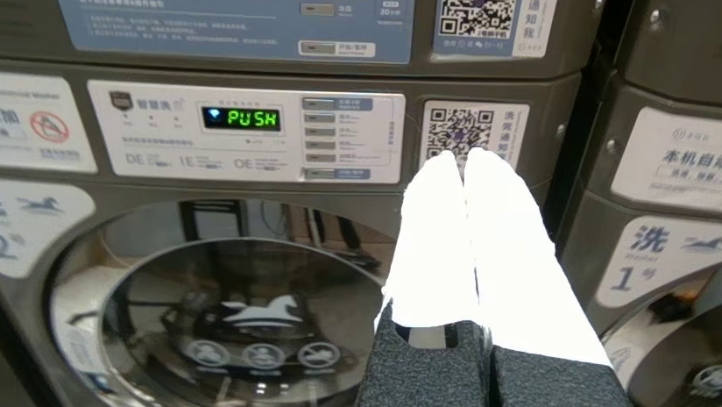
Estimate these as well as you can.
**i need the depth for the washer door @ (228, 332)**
It's roughly 782 mm from the lens.

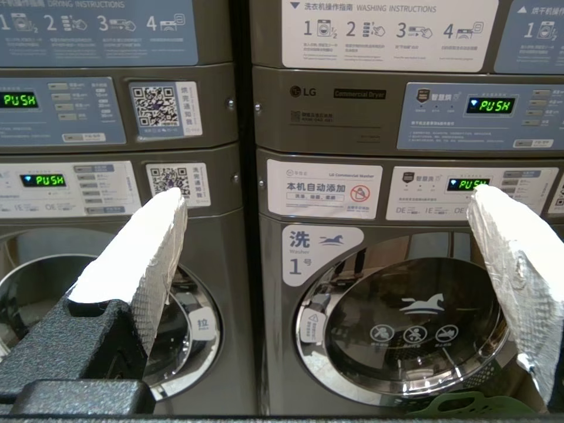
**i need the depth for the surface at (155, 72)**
It's roughly 573 mm from the lens.

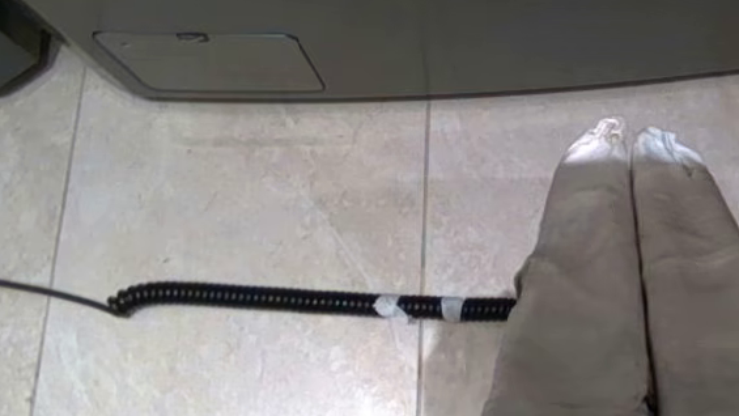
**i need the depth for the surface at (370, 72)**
It's roughly 766 mm from the lens.

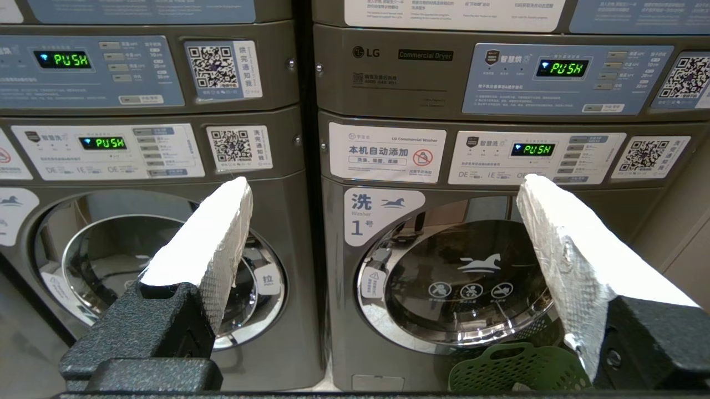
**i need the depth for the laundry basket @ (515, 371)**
It's roughly 1060 mm from the lens.

